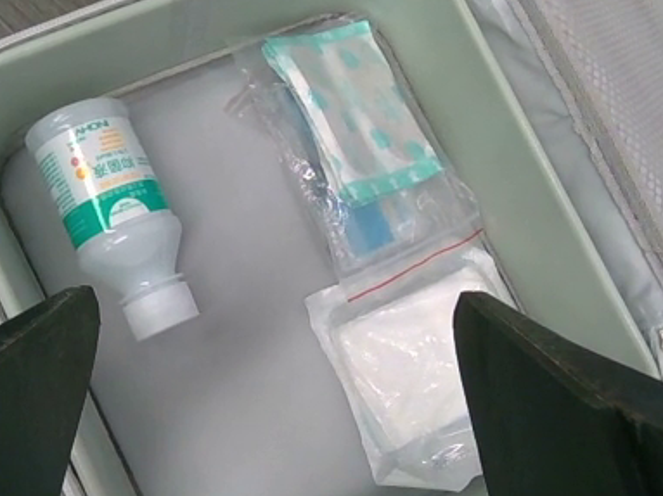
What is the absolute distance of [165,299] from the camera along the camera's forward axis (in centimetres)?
27.5

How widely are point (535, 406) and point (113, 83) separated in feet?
0.84

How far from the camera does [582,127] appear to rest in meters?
0.28

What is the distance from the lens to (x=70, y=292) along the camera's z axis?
5.39 inches

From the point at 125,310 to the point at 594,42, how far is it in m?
0.23

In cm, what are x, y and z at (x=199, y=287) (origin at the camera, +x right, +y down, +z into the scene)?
(-6.1, 1.8, 31.4)

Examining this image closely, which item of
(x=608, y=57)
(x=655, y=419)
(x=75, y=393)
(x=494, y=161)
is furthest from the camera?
(x=494, y=161)

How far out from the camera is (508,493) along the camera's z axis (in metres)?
0.12

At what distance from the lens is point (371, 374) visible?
311mm

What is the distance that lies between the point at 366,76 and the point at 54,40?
0.490 ft

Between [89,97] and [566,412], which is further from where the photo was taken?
[89,97]

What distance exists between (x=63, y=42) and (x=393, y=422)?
0.692 ft

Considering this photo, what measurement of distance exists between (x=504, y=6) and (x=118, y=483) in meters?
0.24

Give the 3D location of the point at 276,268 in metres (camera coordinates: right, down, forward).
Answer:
(-0.027, 0.010, 0.324)

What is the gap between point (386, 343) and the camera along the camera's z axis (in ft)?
1.03

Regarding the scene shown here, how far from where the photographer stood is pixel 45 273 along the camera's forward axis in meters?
0.30

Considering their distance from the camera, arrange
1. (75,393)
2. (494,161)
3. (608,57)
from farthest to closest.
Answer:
(494,161) > (608,57) > (75,393)

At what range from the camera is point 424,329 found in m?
0.32

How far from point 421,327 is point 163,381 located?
120 millimetres

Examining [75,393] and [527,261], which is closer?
[75,393]

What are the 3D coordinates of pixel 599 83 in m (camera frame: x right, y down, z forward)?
(0.109, -0.067, 0.282)

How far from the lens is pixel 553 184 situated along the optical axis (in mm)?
289

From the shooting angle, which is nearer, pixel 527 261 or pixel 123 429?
pixel 123 429
